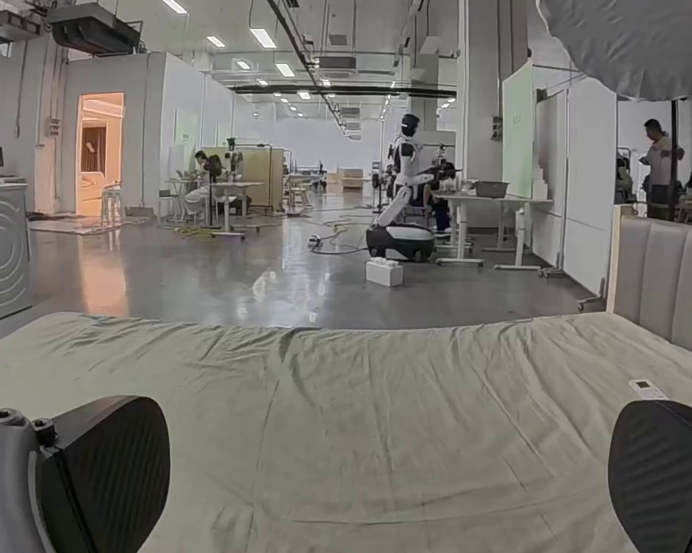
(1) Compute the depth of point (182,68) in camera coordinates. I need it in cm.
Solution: 683.6cm
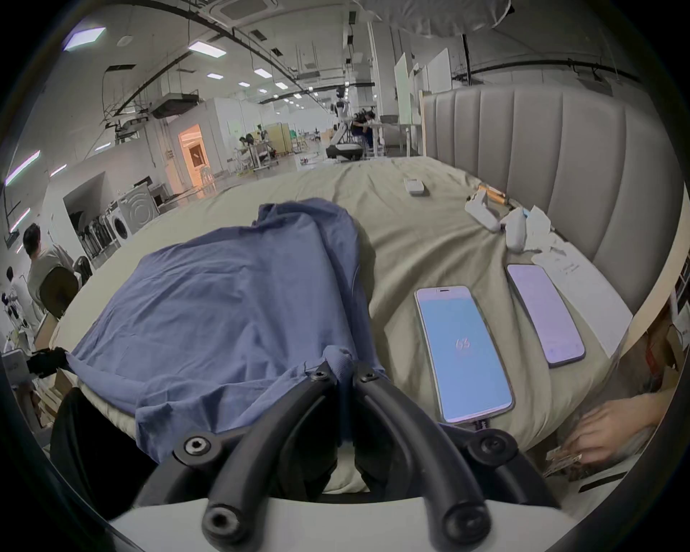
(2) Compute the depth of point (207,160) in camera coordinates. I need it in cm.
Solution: 523.5cm
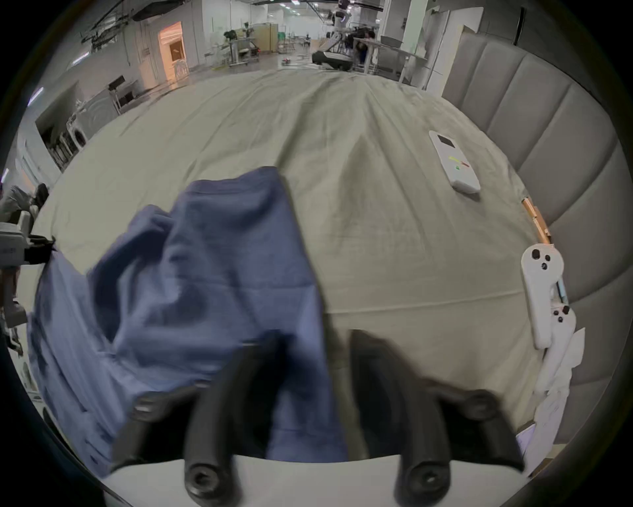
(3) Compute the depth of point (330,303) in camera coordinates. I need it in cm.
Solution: 11.4cm
